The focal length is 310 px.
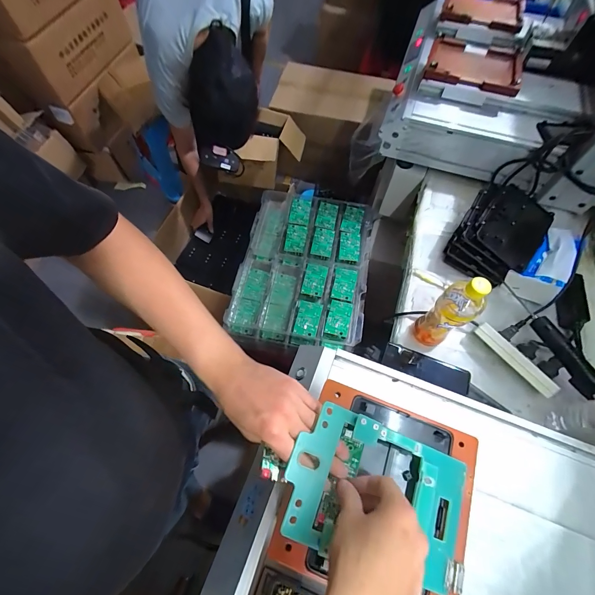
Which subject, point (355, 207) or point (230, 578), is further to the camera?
point (355, 207)

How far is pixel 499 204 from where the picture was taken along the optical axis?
2.213ft

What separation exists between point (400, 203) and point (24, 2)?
1467 millimetres

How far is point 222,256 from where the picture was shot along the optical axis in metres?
1.37

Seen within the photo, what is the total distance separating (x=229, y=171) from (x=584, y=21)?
2.878 feet

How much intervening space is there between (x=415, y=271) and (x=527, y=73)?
0.58 m

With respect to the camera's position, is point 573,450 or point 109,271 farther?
point 573,450

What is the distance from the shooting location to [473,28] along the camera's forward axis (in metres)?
0.81

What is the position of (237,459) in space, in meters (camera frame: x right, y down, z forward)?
(-0.237, 0.636, 1.229)

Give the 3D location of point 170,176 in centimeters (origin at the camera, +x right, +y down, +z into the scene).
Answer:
(-64.6, -61.5, 159.5)

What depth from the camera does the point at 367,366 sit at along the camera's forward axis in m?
0.48

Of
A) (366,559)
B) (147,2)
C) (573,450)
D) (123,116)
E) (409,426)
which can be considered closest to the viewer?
(366,559)

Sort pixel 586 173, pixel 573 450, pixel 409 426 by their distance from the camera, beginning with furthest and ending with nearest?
pixel 586 173 > pixel 573 450 > pixel 409 426

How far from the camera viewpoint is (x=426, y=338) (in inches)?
24.45

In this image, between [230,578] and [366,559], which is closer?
[366,559]

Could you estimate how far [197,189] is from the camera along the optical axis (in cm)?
122.8

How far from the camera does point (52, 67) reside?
48.48 inches

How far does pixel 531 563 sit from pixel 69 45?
2038 millimetres

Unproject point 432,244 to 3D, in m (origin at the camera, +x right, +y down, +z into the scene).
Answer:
(0.325, -0.129, 0.755)

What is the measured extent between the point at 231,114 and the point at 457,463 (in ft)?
2.78

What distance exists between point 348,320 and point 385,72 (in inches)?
52.25

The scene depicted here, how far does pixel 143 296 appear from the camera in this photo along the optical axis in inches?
14.22

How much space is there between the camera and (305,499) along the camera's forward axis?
32.1cm
